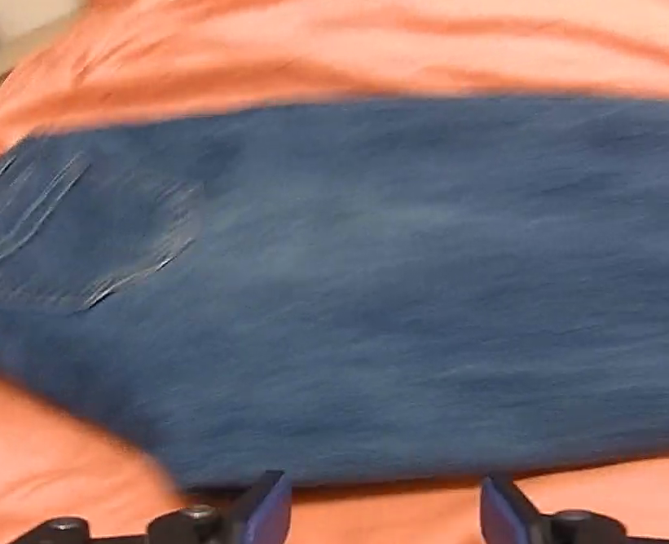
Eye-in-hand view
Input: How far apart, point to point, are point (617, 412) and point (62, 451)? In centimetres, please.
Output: 24
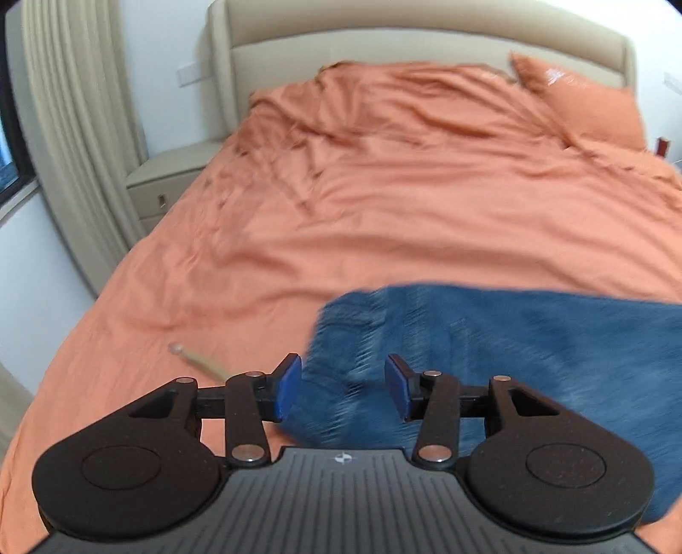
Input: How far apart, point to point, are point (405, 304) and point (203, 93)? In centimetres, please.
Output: 133
